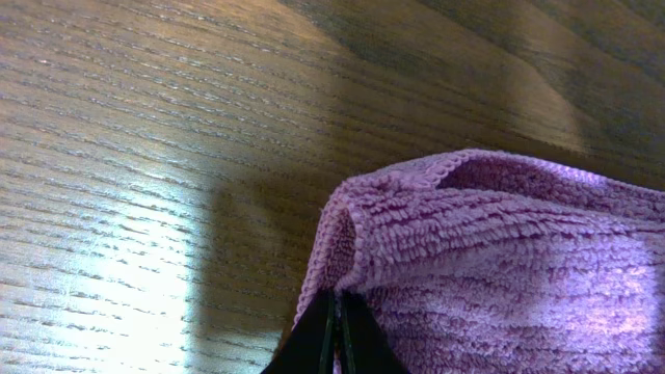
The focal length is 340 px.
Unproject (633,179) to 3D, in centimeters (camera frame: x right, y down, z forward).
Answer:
(9.8, -0.3, 11.0)

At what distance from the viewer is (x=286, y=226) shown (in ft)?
0.307

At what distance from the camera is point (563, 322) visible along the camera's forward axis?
10.9cm

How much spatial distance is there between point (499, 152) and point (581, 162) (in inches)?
1.20

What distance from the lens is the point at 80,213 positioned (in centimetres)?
8.5

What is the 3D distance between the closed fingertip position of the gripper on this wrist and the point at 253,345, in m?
0.026

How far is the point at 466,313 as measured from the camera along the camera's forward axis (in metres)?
0.102

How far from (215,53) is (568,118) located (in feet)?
0.343

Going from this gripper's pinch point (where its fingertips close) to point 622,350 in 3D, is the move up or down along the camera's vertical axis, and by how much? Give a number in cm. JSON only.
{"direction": "down", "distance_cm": 2.2}

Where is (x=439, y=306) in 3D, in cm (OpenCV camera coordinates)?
(3.1, 3.5, 9.9)

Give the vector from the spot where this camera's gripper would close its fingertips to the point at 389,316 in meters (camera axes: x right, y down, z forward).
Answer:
(0.017, 0.003, 0.002)

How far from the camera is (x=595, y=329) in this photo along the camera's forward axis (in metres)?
0.111

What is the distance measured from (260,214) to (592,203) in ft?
0.340

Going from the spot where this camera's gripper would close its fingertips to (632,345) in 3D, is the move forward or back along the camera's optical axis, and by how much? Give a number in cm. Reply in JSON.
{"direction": "forward", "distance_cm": 2.0}

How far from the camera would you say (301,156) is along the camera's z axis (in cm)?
9.2

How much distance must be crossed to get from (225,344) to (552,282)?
0.100 m

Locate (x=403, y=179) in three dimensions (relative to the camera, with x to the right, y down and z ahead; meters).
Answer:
(0.018, -0.002, 0.090)

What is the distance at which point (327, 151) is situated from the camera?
9.3 cm

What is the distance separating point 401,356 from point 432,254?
3.6 centimetres

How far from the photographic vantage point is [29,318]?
0.283 ft

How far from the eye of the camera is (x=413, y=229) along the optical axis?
8.7cm

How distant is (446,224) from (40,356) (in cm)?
11.2
